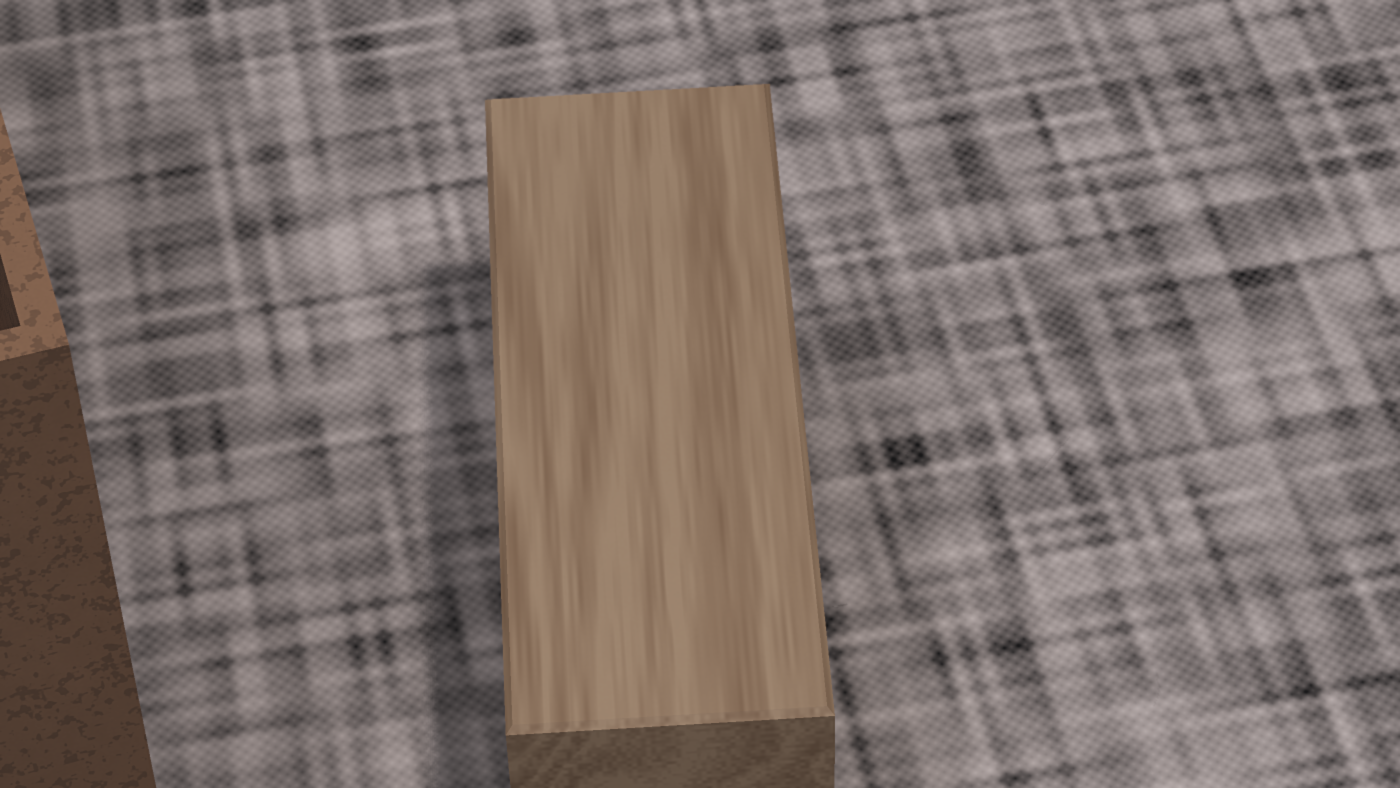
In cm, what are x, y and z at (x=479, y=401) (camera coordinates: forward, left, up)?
(85.8, 4.7, -0.2)

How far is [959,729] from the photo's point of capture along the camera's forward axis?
79.5 cm

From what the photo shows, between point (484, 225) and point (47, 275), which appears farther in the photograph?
point (484, 225)

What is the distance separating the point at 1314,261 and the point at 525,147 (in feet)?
0.620

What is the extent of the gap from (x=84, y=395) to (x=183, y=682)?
0.083 metres

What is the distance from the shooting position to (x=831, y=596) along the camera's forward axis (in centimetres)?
81.9

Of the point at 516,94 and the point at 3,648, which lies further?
the point at 516,94

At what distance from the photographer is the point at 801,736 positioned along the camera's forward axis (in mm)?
704

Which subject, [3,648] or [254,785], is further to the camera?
[254,785]

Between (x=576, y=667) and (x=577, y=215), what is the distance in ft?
0.368

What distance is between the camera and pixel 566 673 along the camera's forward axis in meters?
0.706

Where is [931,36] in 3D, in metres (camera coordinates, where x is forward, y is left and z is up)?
(0.932, -0.053, 0.082)

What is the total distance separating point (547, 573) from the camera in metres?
0.722

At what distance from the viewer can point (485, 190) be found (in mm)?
901

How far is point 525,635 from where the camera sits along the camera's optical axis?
0.712 meters

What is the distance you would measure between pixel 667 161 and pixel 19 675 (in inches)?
7.01

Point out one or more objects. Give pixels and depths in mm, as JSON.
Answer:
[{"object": "block", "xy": [652, 448], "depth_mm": 742}]

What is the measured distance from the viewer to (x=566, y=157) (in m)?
0.794
